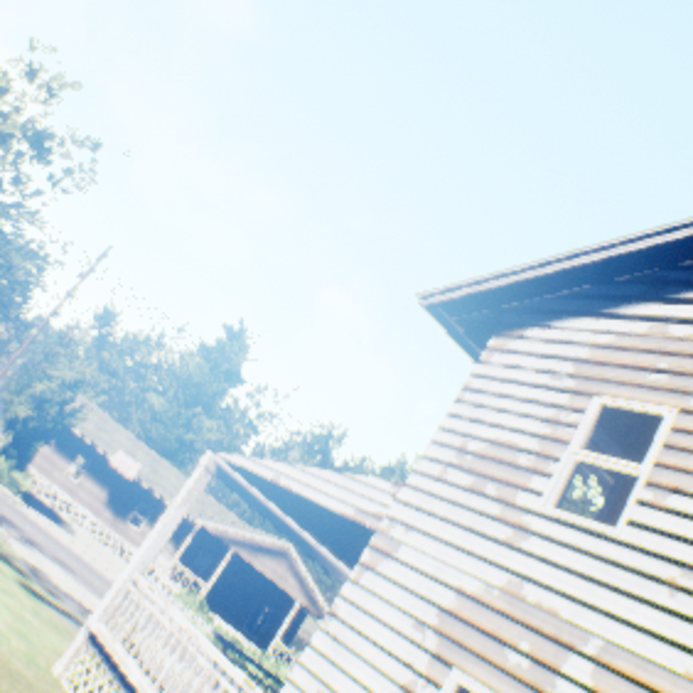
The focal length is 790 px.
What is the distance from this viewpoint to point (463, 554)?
9.90 meters

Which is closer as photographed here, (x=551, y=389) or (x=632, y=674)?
(x=632, y=674)

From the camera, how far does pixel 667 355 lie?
9844mm

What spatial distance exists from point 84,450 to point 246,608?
14.5 m

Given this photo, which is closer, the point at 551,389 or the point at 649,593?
the point at 649,593

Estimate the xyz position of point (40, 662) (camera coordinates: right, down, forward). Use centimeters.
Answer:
(-521, 518, 1355)

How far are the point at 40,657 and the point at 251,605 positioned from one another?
41.0 meters

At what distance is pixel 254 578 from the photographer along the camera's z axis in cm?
5357

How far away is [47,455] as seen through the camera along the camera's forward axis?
4979 cm

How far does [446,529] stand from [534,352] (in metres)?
2.70

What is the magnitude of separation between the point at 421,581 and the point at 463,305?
14.2 ft

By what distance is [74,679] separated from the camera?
13.3 metres

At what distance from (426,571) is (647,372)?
11.5 ft

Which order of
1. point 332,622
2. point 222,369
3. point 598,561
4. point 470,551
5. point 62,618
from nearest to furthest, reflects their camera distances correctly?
1. point 598,561
2. point 470,551
3. point 332,622
4. point 62,618
5. point 222,369

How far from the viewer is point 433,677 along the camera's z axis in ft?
30.0

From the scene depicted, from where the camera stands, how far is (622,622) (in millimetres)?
8262

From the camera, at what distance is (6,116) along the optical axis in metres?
49.2

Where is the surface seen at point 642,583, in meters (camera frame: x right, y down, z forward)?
(2.73, 2.16, 8.38)

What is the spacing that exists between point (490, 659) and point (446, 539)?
161cm

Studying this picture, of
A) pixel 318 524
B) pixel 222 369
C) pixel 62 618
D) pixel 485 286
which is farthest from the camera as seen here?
pixel 222 369

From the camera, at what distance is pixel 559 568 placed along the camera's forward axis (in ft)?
29.6

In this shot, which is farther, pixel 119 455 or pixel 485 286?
pixel 119 455

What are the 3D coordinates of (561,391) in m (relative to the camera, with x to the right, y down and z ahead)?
(2.61, 0.47, 10.51)
